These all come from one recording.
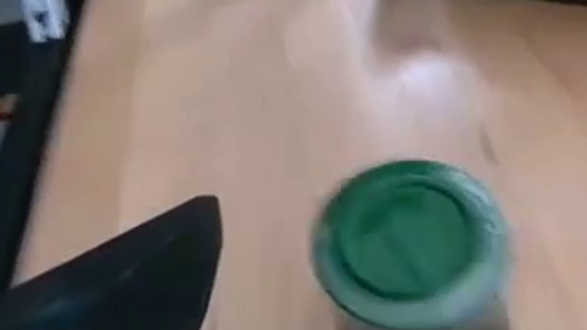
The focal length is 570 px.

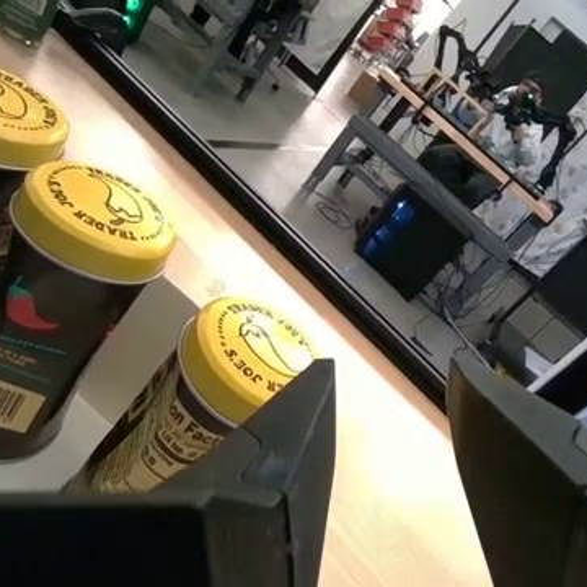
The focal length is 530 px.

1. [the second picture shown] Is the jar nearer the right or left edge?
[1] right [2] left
2
